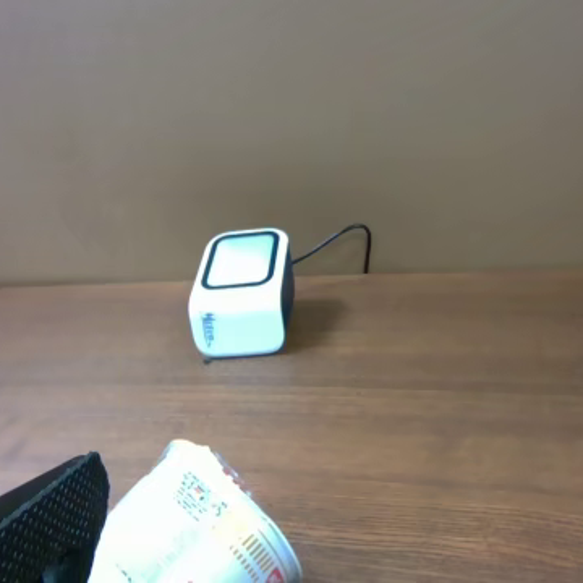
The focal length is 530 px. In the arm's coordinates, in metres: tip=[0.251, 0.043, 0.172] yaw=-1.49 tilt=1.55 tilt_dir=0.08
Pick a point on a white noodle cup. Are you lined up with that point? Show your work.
White noodle cup: at (195, 519)
Spot straight below the gripper: below the picture
Error right in the picture ≈ -0.086 m
Error up in the picture ≈ 0.093 m
Picture right, in the arm's axes = (cos(yaw), sin(yaw)) = (cos(-1.49), sin(-1.49)) = (0.081, -0.997)
Picture up, in the arm's axes = (-sin(yaw), cos(yaw)) = (0.997, 0.081)
Move = error right · picture right + error up · picture up = -0.086 · (0.081, -0.997) + 0.093 · (0.997, 0.081) = (0.086, 0.093) m
Target = tip + move = (0.251, 0.043) + (0.086, 0.093) = (0.337, 0.136) m
Distance to move = √(0.086² + 0.093²) = 0.127 m
Lined up (within 0.02 m)? 0.127 ≥ 0.02, so no
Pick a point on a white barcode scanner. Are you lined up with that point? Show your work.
White barcode scanner: at (245, 292)
Spot straight below the gripper: below the picture
Error right in the picture ≈ -0.123 m
Error up in the picture ≈ 0.367 m
Picture right, in the arm's axes = (cos(yaw), sin(yaw)) = (cos(-1.49), sin(-1.49)) = (0.081, -0.997)
Picture up, in the arm's axes = (-sin(yaw), cos(yaw)) = (0.997, 0.081)
Move = error right · picture right + error up · picture up = -0.123 · (0.081, -0.997) + 0.367 · (0.997, 0.081) = (0.356, 0.152) m
Target = tip + move = (0.251, 0.043) + (0.356, 0.152) = (0.607, 0.195) m
Distance to move = √(0.356² + 0.152²) = 0.387 m
Lined up (within 0.02 m)? 0.387 ≥ 0.02, so no
